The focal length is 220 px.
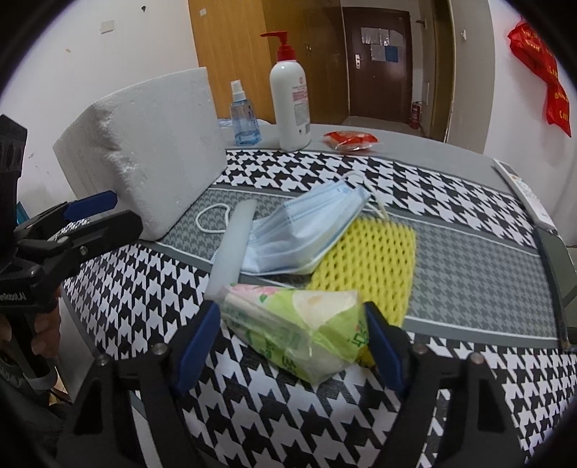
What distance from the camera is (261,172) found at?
28.3cm

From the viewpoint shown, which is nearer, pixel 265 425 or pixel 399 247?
pixel 265 425

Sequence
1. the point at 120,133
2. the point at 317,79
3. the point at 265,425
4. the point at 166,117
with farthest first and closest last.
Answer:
the point at 317,79
the point at 166,117
the point at 120,133
the point at 265,425

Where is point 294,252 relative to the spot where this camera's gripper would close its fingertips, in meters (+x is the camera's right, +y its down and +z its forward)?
(0.002, -0.032, 0.007)

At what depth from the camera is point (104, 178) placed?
0.498ft

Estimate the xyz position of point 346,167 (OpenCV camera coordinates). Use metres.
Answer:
(0.075, -0.101, 0.269)

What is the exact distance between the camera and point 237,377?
0.365 feet

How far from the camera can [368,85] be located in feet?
8.72

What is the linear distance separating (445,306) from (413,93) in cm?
378.5

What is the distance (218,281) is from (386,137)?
0.38 m

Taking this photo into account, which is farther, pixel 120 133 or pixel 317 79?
pixel 317 79

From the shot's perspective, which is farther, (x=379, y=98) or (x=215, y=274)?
(x=379, y=98)

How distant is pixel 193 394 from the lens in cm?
10.3

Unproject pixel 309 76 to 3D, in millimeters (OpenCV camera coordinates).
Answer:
(177, -1476, 1515)

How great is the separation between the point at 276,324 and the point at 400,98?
384.7 centimetres

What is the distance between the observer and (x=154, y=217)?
0.19 m

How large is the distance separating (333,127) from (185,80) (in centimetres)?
31.2

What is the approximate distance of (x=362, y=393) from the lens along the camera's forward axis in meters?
0.10

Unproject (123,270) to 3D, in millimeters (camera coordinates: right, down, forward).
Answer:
(-176, 27, 186)

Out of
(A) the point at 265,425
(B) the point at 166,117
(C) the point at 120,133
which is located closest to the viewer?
(A) the point at 265,425

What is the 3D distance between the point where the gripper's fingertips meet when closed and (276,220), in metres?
0.06

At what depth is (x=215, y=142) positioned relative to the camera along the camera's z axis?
0.27 meters

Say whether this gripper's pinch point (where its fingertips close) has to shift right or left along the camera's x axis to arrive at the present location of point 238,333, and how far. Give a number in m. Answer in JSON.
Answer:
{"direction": "left", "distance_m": 0.031}

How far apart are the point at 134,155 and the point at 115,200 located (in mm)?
48

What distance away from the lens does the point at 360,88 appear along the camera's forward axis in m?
2.75

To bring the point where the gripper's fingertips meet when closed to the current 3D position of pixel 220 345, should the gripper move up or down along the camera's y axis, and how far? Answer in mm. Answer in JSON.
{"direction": "down", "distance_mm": 28}

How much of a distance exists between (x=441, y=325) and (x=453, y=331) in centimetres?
1.1
